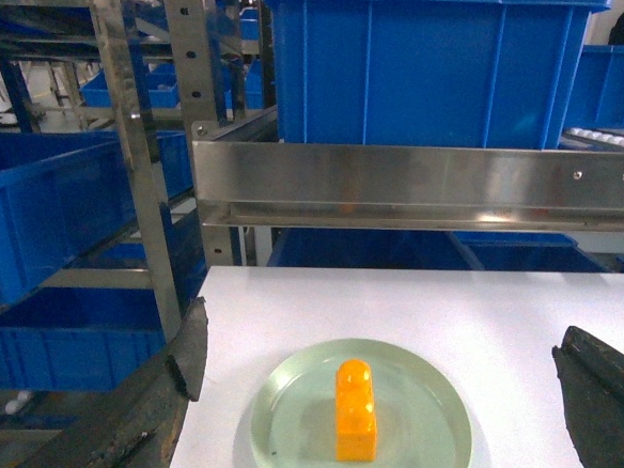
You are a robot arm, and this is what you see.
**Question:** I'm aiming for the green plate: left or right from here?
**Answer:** right

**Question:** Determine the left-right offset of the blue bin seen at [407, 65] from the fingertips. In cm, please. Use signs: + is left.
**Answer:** -7

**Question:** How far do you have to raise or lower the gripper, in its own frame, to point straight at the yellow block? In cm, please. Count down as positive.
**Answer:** 20

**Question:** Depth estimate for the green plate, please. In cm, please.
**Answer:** 34

